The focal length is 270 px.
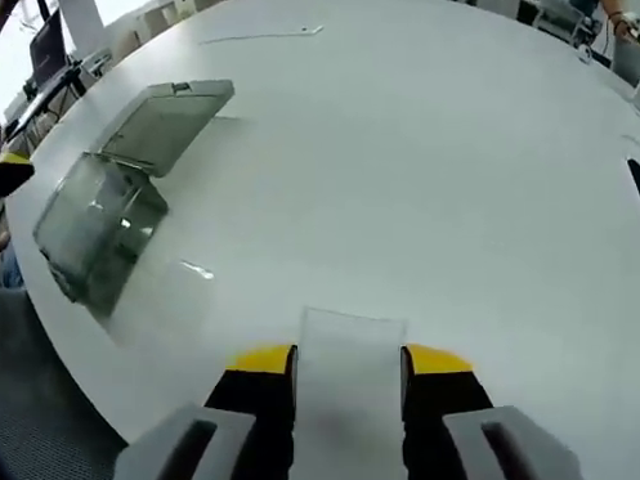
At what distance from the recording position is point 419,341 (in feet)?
0.461

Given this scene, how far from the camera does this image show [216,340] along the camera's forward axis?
0.505 feet

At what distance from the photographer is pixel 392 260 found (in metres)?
0.167

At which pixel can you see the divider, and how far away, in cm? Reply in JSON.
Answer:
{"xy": [348, 357], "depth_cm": 14.2}

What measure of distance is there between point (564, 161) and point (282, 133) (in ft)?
0.981

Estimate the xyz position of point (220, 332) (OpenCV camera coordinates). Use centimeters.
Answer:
(-6.3, 5.9, 15.6)

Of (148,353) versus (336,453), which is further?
(148,353)

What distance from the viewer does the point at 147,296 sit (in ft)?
0.568

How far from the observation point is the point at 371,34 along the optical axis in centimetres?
36.3

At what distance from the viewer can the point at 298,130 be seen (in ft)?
0.780

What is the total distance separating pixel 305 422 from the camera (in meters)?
0.126

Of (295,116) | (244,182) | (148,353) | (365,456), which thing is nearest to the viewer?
(365,456)

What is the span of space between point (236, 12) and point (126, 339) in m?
0.901

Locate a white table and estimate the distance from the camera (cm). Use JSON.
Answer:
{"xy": [448, 157], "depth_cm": 20.4}

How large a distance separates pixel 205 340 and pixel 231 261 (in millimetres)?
57

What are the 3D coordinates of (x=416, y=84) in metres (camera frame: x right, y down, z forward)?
(0.110, -0.182, 0.265)

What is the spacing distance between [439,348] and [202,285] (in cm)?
15.6

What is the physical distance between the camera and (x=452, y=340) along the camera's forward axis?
0.452ft

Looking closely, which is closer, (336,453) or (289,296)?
(336,453)
